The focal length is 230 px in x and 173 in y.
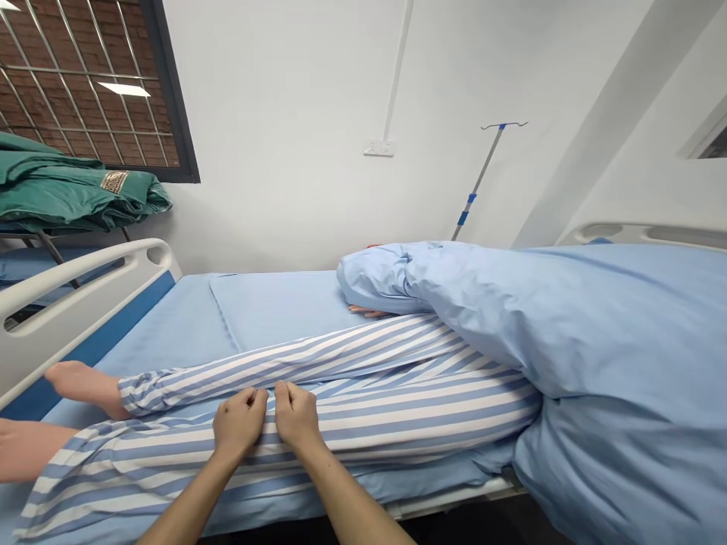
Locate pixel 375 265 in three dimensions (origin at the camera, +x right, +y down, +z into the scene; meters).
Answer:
(0.030, -0.027, 0.724)

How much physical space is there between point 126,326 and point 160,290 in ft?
0.756

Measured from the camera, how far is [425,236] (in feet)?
5.181

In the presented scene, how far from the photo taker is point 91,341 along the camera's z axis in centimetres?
45.0

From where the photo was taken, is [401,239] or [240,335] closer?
[240,335]

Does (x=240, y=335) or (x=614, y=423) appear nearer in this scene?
(x=614, y=423)

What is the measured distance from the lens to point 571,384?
0.359m

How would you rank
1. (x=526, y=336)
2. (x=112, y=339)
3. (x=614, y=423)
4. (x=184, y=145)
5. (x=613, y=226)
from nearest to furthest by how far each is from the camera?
1. (x=614, y=423)
2. (x=526, y=336)
3. (x=112, y=339)
4. (x=184, y=145)
5. (x=613, y=226)

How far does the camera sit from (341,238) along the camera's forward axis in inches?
55.43

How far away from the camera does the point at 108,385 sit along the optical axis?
1.131 feet

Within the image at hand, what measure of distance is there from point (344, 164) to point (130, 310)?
1305 millimetres

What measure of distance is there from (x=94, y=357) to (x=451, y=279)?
0.856 m

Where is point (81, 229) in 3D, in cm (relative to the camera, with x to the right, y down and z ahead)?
(-120.5, -24.5, 80.6)

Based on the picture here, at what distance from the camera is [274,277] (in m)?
0.981

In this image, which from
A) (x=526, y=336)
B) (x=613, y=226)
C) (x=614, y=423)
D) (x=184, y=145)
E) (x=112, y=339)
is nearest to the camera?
(x=614, y=423)

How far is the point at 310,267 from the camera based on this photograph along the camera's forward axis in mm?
1549

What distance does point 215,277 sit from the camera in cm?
91.6

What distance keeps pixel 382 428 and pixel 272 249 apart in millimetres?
1295

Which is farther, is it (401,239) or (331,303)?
(401,239)

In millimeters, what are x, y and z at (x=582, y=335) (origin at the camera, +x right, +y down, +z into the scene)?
(290, 114, 377)

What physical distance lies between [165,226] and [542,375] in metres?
1.785

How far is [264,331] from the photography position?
2.152 ft

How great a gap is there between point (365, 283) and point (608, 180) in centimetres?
148.9
